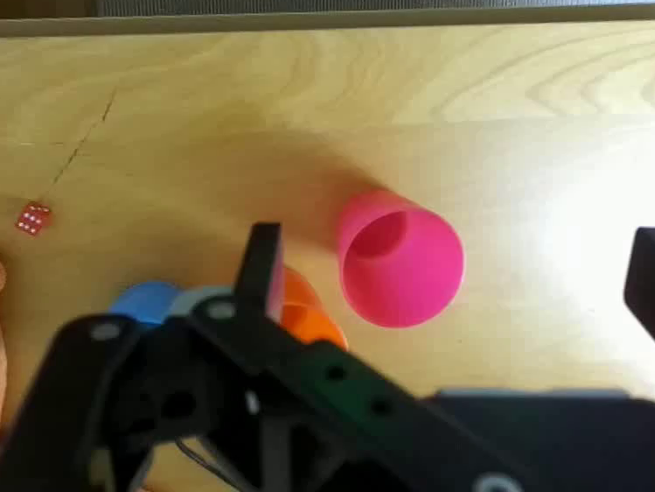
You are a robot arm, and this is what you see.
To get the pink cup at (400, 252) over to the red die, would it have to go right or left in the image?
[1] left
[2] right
1
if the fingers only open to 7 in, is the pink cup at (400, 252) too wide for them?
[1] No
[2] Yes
1
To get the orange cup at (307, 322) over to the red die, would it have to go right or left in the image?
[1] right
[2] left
2
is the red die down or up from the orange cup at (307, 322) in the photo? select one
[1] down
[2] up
2
